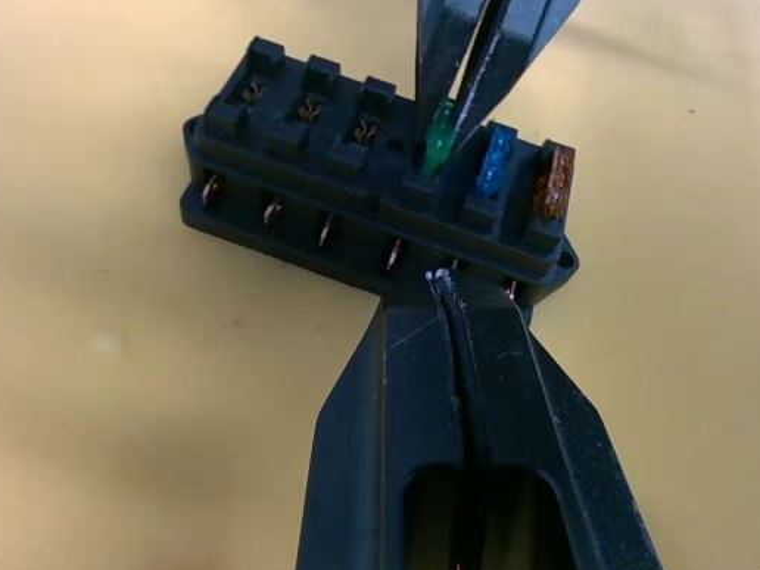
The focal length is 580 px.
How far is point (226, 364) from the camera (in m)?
0.134
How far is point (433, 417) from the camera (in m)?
0.061
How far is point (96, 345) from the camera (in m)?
0.130
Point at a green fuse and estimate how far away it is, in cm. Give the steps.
Location: (441, 136)
Endpoints: (434, 173), (447, 101)
Apparent span = √((447 - 434)² + (173 - 101)²) = 73 px
Actual span ≈ 1.7 cm
Distance = focal length · actual span / apparent span = 580 · 1.7 / 73 = 13.5 cm
